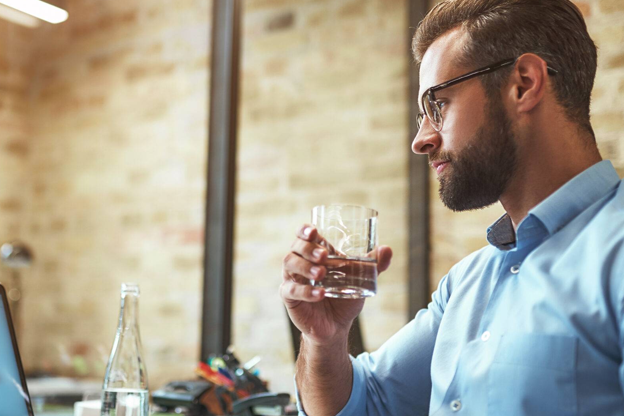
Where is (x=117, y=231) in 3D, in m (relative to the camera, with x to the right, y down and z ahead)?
(-1.02, 0.12, 4.13)

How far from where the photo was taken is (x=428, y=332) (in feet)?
4.75

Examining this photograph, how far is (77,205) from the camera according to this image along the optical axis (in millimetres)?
4482

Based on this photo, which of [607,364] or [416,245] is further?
[416,245]

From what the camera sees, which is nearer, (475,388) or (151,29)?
(475,388)

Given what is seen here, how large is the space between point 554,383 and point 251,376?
110 cm

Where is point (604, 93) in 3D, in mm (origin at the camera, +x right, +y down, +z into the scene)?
(1072, -425, 3085)

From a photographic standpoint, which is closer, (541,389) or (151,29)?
(541,389)

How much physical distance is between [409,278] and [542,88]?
2.25 meters

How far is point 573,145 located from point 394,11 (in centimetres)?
239

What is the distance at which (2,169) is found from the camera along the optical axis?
4856 millimetres

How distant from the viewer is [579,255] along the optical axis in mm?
1115

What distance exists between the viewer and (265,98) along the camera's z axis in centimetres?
351

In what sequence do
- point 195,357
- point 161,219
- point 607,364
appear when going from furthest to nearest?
1. point 161,219
2. point 195,357
3. point 607,364

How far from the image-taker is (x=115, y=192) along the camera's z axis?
4238 mm

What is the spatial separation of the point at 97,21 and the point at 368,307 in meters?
2.17

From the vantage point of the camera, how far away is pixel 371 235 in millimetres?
1279

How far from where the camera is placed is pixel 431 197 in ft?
11.5

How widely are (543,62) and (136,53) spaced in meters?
3.09

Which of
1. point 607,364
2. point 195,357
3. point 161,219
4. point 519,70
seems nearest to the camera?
point 607,364

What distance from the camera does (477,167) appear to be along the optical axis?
1288mm

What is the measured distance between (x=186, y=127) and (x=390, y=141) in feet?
3.36

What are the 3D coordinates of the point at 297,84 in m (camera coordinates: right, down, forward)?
(-0.07, -0.54, 3.51)
